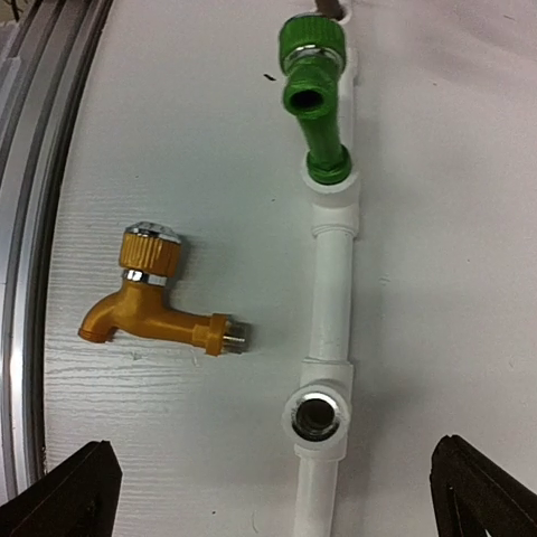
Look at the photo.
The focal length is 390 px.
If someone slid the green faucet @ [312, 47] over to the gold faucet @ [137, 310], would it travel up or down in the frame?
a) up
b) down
b)
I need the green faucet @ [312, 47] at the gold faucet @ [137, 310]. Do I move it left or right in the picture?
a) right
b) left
b)
